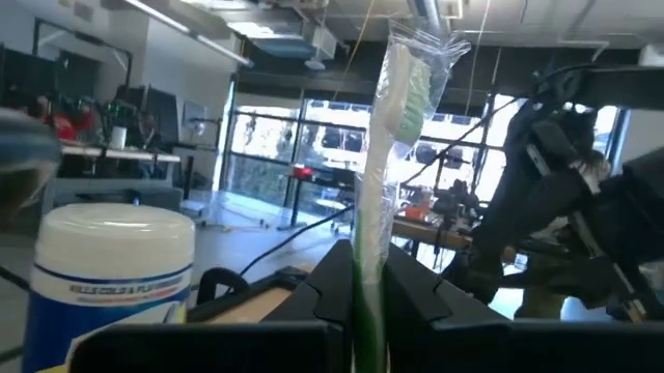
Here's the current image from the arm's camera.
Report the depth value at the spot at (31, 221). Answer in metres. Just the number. 3.20
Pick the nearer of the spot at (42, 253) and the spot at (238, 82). spot at (42, 253)
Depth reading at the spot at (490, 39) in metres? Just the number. 4.04
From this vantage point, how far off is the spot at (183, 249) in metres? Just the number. 0.27
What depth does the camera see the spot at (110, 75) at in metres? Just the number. 3.99
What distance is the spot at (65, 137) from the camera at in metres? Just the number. 3.37
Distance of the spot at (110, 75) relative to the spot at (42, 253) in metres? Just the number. 4.73
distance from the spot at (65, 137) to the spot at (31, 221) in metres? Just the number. 0.87
